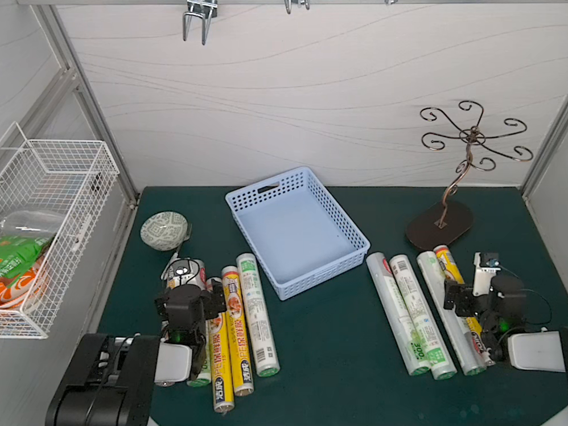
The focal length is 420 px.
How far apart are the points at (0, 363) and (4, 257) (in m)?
0.295
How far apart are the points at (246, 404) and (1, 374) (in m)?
0.435
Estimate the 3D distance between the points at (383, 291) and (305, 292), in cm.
18.6
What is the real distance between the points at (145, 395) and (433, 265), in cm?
73.1
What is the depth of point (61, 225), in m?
0.638
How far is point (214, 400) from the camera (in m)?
0.822
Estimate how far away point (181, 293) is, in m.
0.749
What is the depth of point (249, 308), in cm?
94.2
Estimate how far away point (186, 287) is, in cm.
76.8
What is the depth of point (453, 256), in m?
1.059
